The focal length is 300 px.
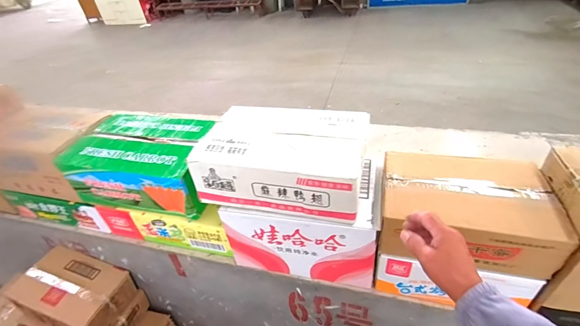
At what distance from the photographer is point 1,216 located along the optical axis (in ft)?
3.81

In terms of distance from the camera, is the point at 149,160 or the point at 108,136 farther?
the point at 108,136

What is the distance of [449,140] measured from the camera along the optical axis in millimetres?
1210

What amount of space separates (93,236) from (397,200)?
0.98 m

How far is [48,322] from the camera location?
1009 millimetres

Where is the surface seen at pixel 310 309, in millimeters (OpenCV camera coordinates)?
(61, 443, 919)

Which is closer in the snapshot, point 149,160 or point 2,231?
point 149,160

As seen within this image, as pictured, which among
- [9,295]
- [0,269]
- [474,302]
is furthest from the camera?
[0,269]

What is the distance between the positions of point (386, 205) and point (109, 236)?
2.958 feet

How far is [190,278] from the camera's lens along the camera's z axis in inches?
40.19

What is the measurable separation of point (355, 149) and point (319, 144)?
3.18 inches

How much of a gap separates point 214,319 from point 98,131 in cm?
82.7

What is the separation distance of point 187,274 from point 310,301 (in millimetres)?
422

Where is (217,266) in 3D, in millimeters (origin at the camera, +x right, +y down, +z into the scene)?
(-218, 313, 921)

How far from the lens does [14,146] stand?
83.6 centimetres

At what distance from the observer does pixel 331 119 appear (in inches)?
29.64

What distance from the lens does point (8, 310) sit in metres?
1.29

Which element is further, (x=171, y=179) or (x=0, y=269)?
(x=0, y=269)

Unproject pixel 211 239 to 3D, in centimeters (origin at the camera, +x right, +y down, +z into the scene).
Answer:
(-22.5, 21.9, 86.8)

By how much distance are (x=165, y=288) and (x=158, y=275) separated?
0.342 feet

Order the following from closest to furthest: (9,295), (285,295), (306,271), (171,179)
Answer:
(171,179)
(306,271)
(285,295)
(9,295)

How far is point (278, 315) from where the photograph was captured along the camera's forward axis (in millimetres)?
1005

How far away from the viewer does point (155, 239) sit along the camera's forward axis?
0.94 meters
